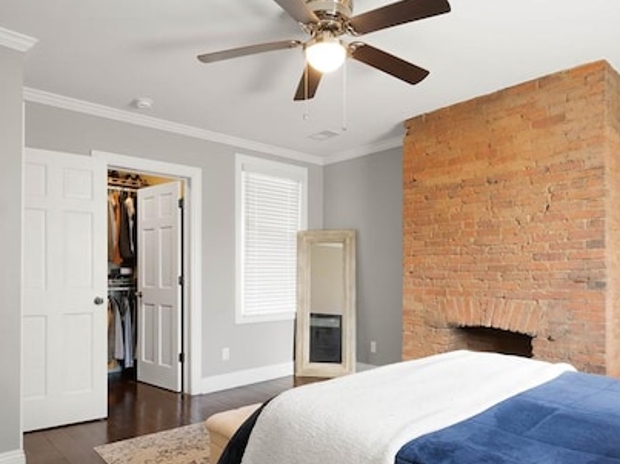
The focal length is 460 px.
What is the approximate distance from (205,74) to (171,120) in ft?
3.59

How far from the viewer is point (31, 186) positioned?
3419 mm

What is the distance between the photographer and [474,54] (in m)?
2.90

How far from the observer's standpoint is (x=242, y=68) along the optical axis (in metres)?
3.09

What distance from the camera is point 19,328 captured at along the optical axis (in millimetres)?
2665

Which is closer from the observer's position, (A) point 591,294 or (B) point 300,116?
(A) point 591,294

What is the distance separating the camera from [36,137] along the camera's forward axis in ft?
11.7

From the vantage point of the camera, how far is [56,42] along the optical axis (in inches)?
111

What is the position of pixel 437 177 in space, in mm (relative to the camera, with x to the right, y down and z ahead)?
(1065, -445, 3821)

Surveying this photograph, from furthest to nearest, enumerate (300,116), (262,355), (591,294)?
(262,355) > (300,116) > (591,294)

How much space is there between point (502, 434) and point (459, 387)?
0.48m

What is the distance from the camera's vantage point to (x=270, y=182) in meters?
5.01

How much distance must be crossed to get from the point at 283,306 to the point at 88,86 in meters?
2.77

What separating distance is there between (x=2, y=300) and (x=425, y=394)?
2339mm

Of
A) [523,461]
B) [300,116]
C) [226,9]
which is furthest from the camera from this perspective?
[300,116]

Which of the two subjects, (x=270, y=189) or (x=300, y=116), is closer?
(x=300, y=116)

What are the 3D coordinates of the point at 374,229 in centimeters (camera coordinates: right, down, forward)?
(69, -1, 486)

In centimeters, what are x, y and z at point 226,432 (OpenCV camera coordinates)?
(-39, 95, 213)

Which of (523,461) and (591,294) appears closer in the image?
(523,461)

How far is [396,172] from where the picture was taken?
15.4 feet

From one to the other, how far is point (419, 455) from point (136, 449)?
2.36 metres

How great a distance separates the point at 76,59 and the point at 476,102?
2804 mm

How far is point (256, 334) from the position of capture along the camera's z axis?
4765mm
